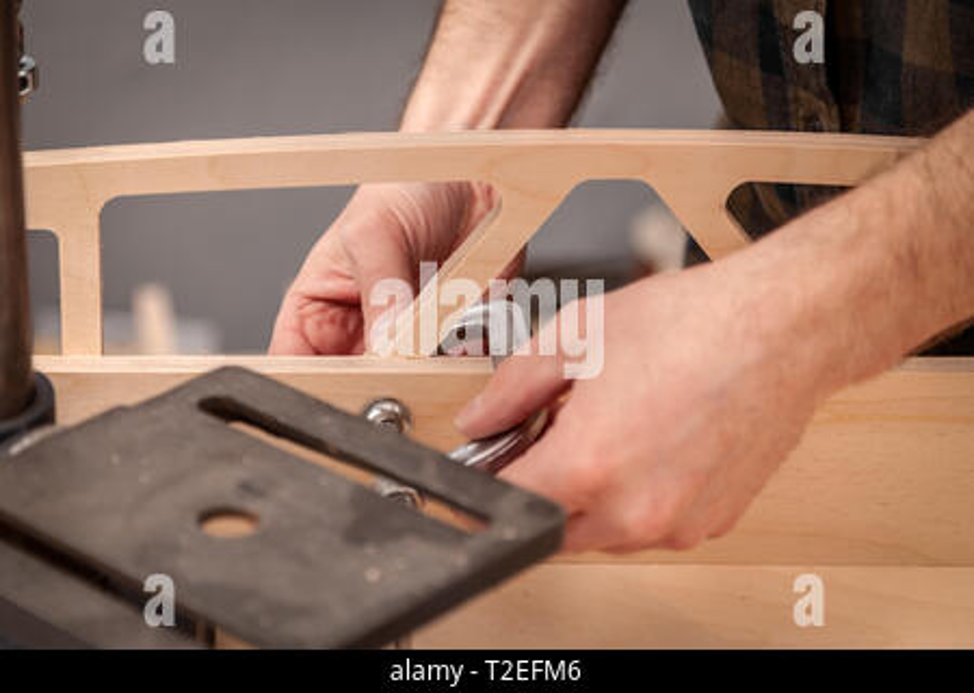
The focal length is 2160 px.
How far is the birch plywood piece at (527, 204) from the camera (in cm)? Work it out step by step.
Edges: (27, 187), (910, 148)
True size ≈ 36.2 cm
Apparent size = sqrt((910 - 27)^2 + (187 - 148)^2) = 884 px
Depth = focal length * true size / apparent size = 2160 * 36.2 / 884 = 88.5 cm
